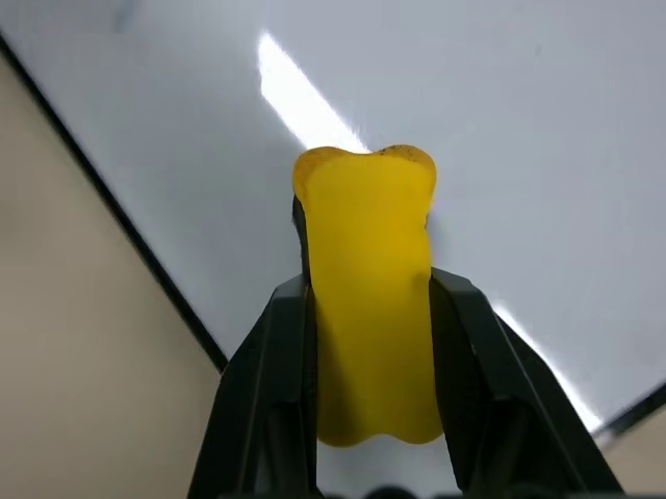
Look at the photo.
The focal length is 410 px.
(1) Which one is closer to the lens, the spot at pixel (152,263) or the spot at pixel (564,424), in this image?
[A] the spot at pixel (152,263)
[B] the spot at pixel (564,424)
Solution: [B]
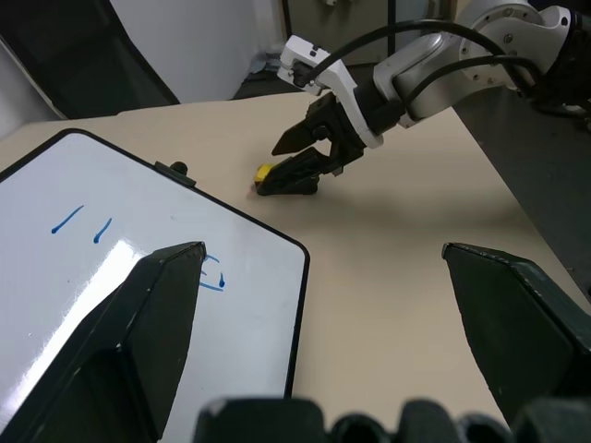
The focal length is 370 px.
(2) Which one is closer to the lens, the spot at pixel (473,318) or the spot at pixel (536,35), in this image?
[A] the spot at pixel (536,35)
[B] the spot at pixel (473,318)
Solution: [B]
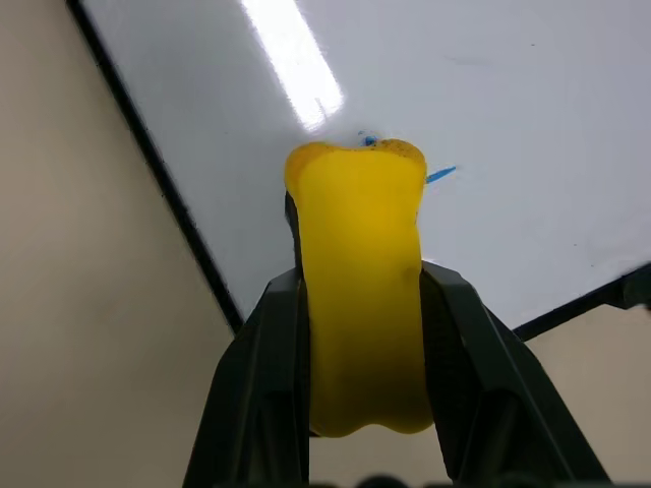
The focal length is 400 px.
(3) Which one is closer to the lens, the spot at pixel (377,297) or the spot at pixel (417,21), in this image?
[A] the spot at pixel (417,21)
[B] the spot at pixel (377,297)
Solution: [B]
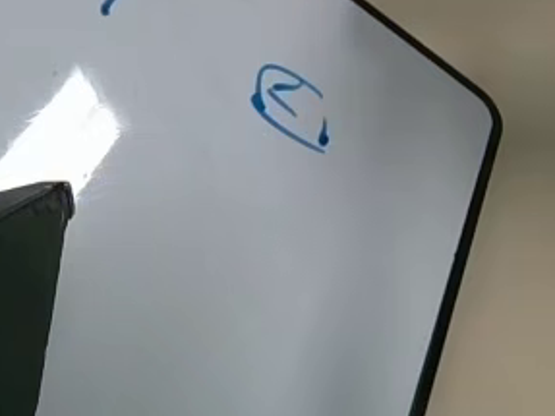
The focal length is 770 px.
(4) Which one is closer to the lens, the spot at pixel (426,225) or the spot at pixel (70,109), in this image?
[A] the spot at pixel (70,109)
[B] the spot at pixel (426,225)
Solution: [A]
